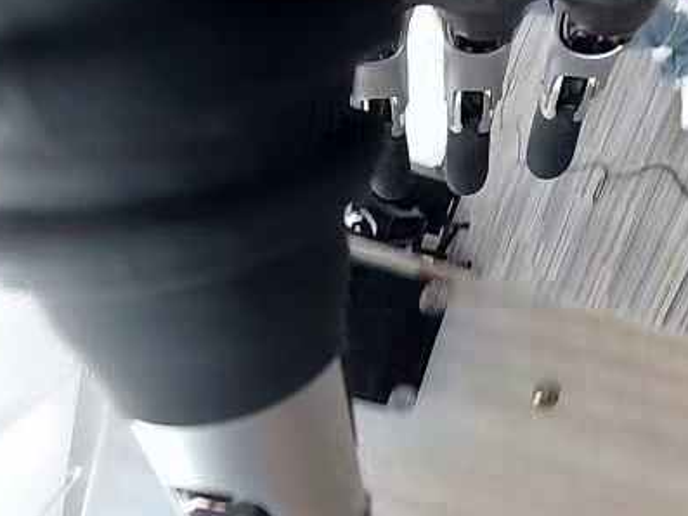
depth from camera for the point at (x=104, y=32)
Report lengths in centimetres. 4.5 cm
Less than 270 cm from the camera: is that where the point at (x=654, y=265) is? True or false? true
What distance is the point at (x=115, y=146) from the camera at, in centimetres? 4.9 cm
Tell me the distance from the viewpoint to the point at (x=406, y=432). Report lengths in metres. 0.211 m
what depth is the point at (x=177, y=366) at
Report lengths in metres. 0.058 m
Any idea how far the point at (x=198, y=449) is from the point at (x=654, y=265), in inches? 56.7 in
